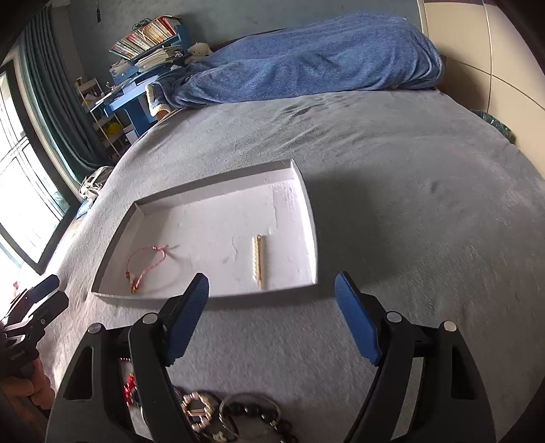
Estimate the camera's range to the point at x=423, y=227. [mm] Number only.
199
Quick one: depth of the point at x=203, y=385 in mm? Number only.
141
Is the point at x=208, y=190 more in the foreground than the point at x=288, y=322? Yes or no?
no
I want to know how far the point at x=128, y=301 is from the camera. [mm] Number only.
187
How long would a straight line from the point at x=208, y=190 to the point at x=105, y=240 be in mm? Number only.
253
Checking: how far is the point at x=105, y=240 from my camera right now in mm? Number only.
325
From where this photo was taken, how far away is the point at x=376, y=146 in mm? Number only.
334
